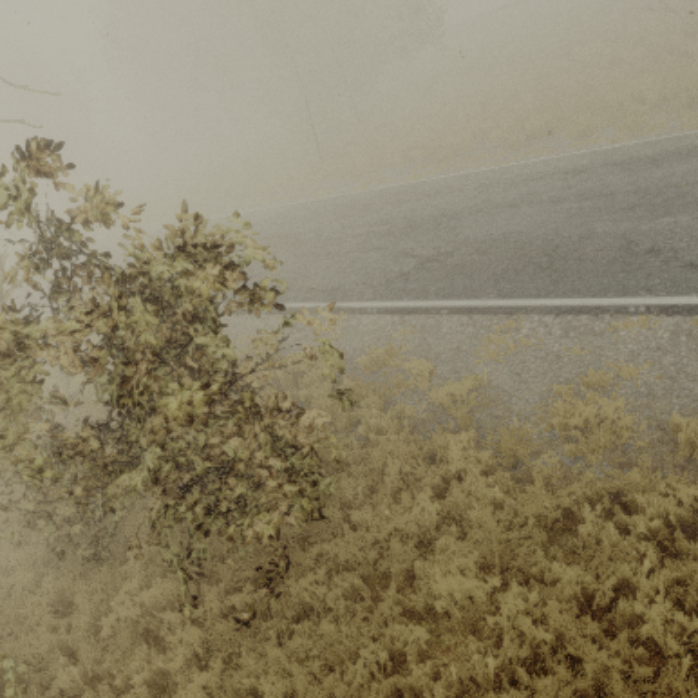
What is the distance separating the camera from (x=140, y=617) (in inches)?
280

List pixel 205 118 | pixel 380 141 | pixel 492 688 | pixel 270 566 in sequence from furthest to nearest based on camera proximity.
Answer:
pixel 205 118 → pixel 380 141 → pixel 270 566 → pixel 492 688

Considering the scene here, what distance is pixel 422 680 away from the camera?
5620 millimetres

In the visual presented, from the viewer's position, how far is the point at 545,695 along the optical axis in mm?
4875

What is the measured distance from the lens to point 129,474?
218 inches

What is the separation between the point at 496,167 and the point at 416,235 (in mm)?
4301

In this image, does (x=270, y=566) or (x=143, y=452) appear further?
(x=270, y=566)

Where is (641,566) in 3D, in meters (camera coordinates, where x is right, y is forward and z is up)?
(2.81, 5.93, -2.13)

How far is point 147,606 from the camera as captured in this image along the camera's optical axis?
7453 mm

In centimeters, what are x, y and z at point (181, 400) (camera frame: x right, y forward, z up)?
(-137, 454, -42)

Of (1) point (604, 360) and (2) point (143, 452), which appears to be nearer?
(2) point (143, 452)

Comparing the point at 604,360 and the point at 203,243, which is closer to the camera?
the point at 203,243

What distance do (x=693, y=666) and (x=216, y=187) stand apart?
2953cm

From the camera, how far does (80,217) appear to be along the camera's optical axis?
461 cm

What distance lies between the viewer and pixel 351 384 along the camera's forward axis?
32.9ft

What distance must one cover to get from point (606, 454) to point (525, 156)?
12.4 metres

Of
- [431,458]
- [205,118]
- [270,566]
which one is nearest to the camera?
[270,566]

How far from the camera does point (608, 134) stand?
16.6m

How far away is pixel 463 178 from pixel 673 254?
8.11 m

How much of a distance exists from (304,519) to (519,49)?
32.2 metres

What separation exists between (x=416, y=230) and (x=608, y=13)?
903 inches

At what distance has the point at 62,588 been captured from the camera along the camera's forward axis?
331 inches
